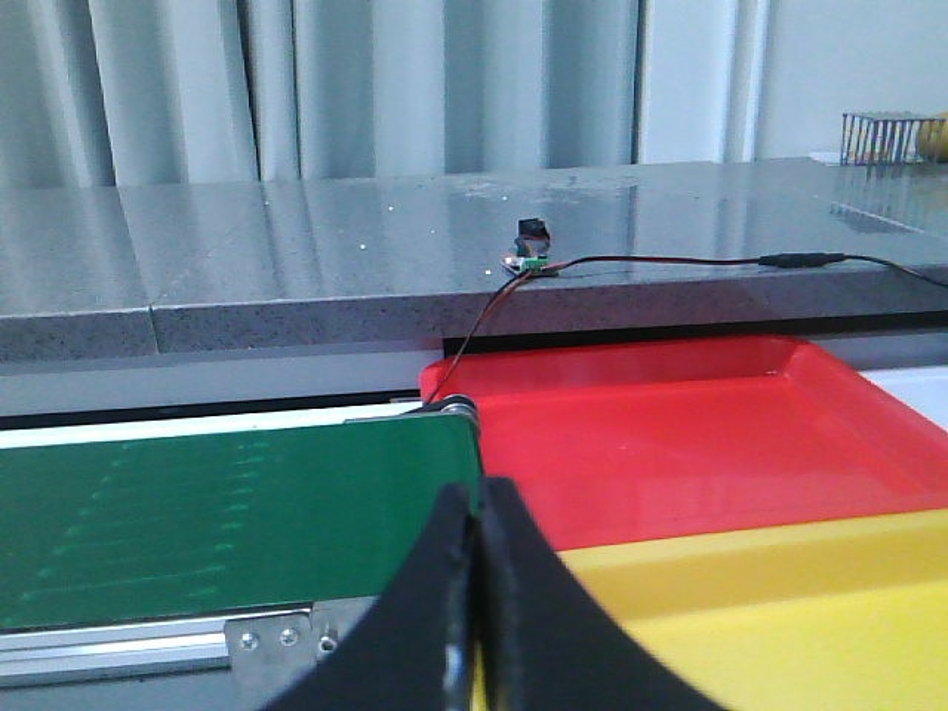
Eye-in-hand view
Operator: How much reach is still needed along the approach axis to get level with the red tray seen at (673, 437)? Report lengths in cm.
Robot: 37.8 centimetres or so.
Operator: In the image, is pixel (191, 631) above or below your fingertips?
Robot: In the image, pixel (191, 631) is below the fingertips.
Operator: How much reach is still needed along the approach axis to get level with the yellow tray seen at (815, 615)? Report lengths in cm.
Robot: 19.7 centimetres or so.
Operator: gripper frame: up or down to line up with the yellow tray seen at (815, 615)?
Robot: The gripper should go down.
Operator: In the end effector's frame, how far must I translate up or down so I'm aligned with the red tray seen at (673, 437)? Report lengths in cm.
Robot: You'd move 18.4 centimetres down.
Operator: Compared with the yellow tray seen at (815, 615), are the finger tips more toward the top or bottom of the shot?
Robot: The finger tips are closer to the top edge than the yellow tray seen at (815, 615).
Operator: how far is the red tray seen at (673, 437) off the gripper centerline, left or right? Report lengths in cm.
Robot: Roughly 14.3 centimetres to the right.
